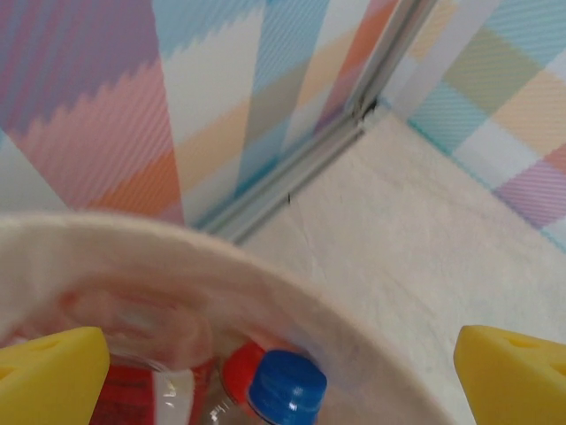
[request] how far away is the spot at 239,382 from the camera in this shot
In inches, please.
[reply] 6.6
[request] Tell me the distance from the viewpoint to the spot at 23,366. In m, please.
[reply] 0.068
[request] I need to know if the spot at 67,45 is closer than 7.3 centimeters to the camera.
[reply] no
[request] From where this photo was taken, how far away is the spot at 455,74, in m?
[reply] 0.477
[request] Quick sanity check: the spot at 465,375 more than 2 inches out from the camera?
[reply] yes
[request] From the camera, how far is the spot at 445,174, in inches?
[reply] 20.7
